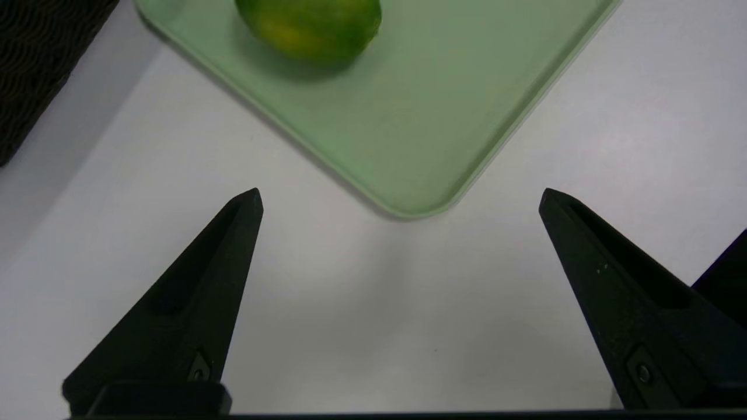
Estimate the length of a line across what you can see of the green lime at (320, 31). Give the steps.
True size ≈ 6.8 cm
Opposite edges: (252, 31), (376, 31)
Apparent size = 376 - 252 = 124 px
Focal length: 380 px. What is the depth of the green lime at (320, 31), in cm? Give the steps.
Distance = focal length * true size / apparent size = 380 * 6.8 / 124 = 20.8 cm
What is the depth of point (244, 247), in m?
0.108
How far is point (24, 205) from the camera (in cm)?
28.2
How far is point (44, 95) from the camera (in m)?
0.268
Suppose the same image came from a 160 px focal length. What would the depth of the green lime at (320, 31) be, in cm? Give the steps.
Distance = focal length * true size / apparent size = 160 * 6.8 / 124 = 8.8 cm
